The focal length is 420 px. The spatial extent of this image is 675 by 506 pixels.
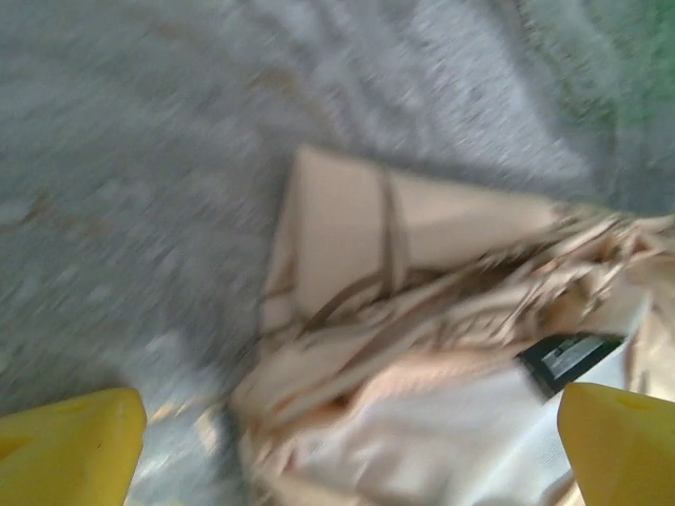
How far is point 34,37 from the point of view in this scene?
0.258 ft

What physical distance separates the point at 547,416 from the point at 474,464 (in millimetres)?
28

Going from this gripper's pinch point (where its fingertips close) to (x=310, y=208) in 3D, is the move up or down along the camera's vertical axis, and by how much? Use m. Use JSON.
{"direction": "up", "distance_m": 0.046}

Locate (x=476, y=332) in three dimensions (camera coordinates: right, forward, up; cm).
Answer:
(3.9, 12.0, -2.3)

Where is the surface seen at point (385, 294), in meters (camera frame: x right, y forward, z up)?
(0.012, 0.114, -0.011)

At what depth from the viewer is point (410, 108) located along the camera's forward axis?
0.452ft

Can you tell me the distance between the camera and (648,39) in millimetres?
246

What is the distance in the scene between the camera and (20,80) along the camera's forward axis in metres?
0.08

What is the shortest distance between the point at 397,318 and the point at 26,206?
0.09m

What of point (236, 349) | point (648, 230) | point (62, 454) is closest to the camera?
point (62, 454)

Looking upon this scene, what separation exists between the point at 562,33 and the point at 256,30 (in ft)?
0.51

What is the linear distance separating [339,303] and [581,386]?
0.06 m

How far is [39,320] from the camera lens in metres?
0.08

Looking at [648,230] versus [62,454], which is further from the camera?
[648,230]

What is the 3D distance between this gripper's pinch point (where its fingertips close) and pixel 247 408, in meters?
0.03

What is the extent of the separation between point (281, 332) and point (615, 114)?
0.23m

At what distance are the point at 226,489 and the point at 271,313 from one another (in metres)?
0.05

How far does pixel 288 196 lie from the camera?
11.2 cm

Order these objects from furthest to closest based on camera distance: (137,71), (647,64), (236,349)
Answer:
(647,64), (236,349), (137,71)

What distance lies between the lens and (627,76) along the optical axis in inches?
9.20

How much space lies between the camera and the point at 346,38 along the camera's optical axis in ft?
0.39

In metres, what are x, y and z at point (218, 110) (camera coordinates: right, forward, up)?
(-0.030, 0.101, 0.035)

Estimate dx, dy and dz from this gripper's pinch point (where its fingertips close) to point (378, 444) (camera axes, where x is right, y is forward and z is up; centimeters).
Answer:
(0.8, 1.9, -1.7)

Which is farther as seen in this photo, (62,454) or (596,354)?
(596,354)

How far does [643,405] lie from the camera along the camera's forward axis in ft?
0.25

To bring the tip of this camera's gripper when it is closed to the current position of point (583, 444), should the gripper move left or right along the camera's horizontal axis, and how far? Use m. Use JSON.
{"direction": "right", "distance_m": 0.048}

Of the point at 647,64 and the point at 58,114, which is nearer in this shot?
the point at 58,114
